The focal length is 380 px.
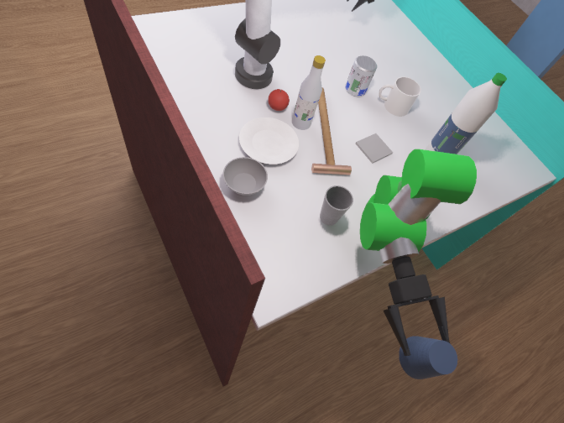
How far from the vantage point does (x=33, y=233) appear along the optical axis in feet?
5.527

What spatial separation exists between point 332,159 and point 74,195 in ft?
4.317

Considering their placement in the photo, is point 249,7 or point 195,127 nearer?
point 249,7

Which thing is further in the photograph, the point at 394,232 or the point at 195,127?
the point at 195,127

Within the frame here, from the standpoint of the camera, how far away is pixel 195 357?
5.042ft

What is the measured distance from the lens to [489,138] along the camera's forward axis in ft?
4.155

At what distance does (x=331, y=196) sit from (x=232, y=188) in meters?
0.253

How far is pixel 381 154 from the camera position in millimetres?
1136

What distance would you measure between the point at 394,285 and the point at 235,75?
804 millimetres

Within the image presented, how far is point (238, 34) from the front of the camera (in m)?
1.091

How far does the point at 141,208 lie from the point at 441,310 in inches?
57.16

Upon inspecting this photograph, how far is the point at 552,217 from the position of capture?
7.275 feet

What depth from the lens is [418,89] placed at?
120.6cm

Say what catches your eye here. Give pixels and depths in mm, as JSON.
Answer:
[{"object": "mug", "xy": [399, 100], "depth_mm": 1193}, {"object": "bowl", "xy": [245, 175], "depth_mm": 1023}, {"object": "cup", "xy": [337, 201], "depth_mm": 979}]

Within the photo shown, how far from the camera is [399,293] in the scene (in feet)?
2.538

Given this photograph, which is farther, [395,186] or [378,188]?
[378,188]

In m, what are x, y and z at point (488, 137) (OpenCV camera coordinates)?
(0.706, -0.254, 1.269)

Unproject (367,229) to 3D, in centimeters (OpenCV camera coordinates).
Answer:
(19.0, 4.0, 83.8)
